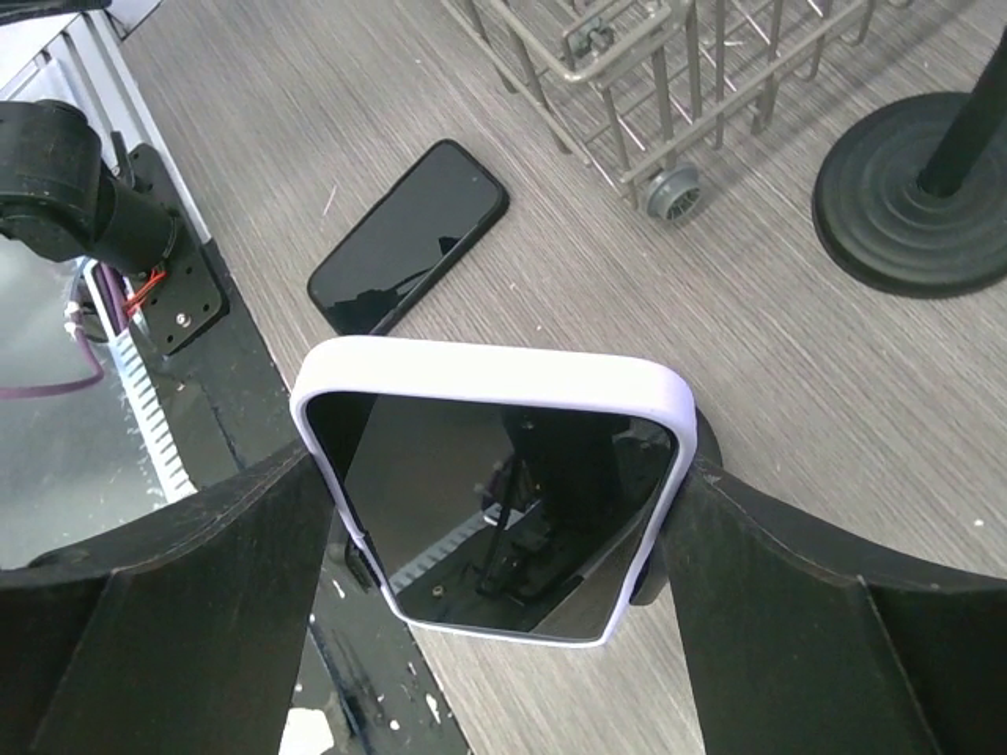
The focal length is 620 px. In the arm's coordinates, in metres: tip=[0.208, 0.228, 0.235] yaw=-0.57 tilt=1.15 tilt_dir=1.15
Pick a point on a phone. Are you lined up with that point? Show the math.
Phone: pixel (449, 200)
Going straight down, the gripper lands at: (494, 451)
Offset right in the picture ≈ -0.106 m
Offset up in the picture ≈ 0.199 m
Picture right, in the arm's axes = (cos(yaw), sin(yaw)) = (cos(-0.57), sin(-0.57)) = (0.842, -0.540)
Picture up, in the arm's axes = (-sin(yaw), cos(yaw)) = (0.540, 0.842)
Move = offset right · picture right + offset up · picture up = -0.106 · (0.842, -0.540) + 0.199 · (0.540, 0.842) = (0.018, 0.225) m
Goal = tip + move = (0.208, 0.228) + (0.018, 0.225) = (0.226, 0.453) m
Length of the move = √(0.018² + 0.225²) = 0.226 m
Lined up (within 0.02 m)? 0.226 ≥ 0.02, so no
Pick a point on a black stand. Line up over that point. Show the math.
Black stand: pixel (910, 189)
Going straight down, the gripper lands at: (494, 451)
Offset right in the picture ≈ 0.157 m
Offset up in the picture ≈ 0.153 m
Picture right, in the arm's axes = (cos(yaw), sin(yaw)) = (cos(-0.57), sin(-0.57)) = (0.842, -0.540)
Picture up, in the arm's axes = (-sin(yaw), cos(yaw)) = (0.540, 0.842)
Move = offset right · picture right + offset up · picture up = 0.157 · (0.842, -0.540) + 0.153 · (0.540, 0.842) = (0.215, 0.044) m
Goal = tip + move = (0.208, 0.228) + (0.215, 0.044) = (0.423, 0.272) m
Length of the move = √(0.215² + 0.044²) = 0.219 m
Already lined up (within 0.02 m)? 0.219 ≥ 0.02, so no
